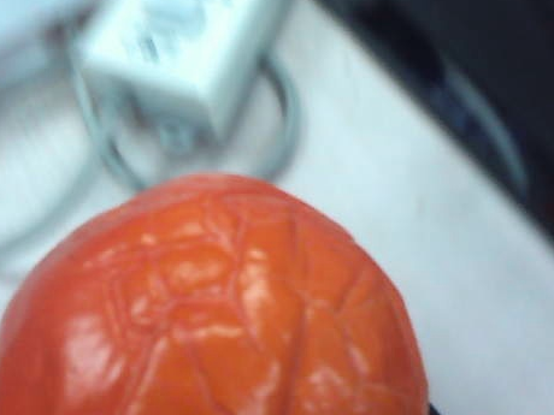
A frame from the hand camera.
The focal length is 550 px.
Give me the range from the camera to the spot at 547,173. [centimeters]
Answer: About 21.8 cm
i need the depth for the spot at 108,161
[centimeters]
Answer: About 22.8 cm
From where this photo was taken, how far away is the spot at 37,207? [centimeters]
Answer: About 22.5 cm
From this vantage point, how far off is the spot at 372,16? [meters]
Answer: About 0.254 m
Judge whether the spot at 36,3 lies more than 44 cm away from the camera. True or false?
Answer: False
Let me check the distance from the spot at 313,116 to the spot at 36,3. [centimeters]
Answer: About 12.4 cm
